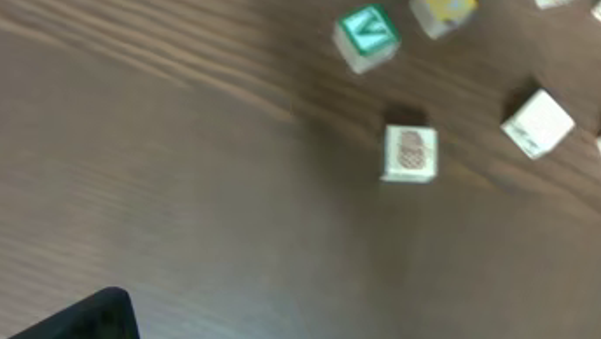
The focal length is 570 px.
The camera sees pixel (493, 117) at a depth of 380 mm.
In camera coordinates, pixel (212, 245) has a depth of 365 mm.
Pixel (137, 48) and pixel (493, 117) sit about 242 mm from each other.
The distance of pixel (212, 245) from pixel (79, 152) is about 99 mm.
